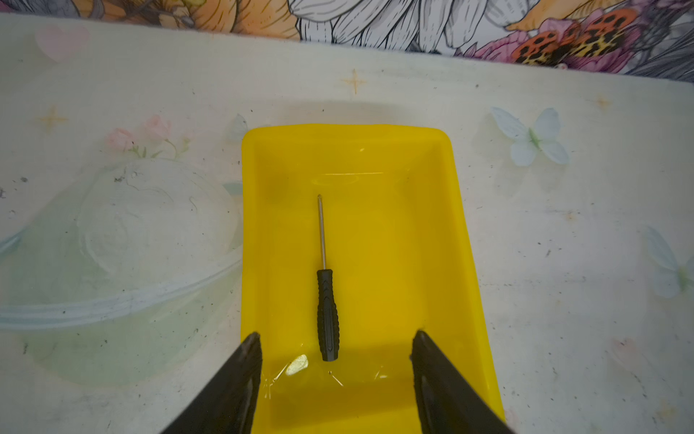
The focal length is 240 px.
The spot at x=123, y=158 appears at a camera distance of 25.0 centimeters.
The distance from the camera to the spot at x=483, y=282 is 27.0 centimeters.
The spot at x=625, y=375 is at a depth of 26.6 centimeters.
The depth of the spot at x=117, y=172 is 24.6 centimeters.
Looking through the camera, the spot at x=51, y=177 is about 23.6 centimeters away.
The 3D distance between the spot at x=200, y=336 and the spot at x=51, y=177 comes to 20.7 centimeters.
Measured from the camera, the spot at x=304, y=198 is 25.7 centimeters away.
